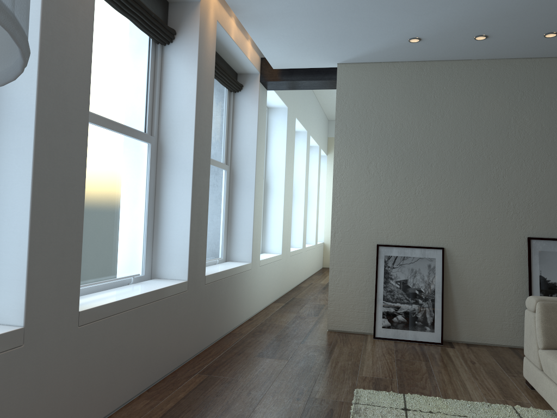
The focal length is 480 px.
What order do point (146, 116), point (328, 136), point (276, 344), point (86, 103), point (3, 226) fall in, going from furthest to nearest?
point (328, 136) > point (276, 344) > point (146, 116) > point (86, 103) > point (3, 226)

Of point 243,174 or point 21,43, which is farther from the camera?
point 243,174

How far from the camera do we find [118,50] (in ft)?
11.5

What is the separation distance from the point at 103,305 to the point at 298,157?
719cm

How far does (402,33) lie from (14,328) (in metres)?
3.98

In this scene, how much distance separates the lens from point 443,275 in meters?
5.05

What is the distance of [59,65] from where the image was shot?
2.32 m

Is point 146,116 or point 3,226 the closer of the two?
point 3,226

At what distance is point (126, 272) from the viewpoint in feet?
11.9

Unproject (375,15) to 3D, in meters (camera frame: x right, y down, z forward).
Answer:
(0.83, -1.66, 4.15)

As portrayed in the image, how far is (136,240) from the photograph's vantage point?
3.77 metres

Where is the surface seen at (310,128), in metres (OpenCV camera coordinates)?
(0.66, -1.66, 9.95)

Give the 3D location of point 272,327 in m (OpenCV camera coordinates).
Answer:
(-0.07, 1.33, 5.39)

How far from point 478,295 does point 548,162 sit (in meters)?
1.54

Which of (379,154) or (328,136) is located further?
(328,136)

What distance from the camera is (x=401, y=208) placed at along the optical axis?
5.23 metres

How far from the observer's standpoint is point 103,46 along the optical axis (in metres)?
3.31

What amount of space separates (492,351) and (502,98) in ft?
8.51

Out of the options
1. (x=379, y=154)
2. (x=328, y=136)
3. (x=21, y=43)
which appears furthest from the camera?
(x=328, y=136)

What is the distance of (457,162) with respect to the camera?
5.13 metres

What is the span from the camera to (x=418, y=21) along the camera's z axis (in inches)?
167

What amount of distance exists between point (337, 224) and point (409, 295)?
1075 millimetres

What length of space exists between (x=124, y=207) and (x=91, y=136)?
64cm
